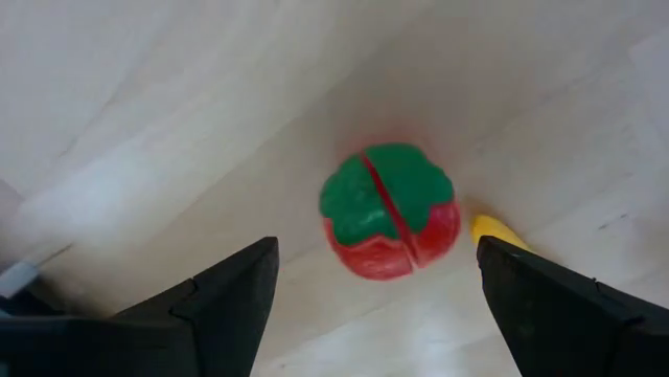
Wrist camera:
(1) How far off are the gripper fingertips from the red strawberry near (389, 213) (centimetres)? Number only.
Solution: 1.4
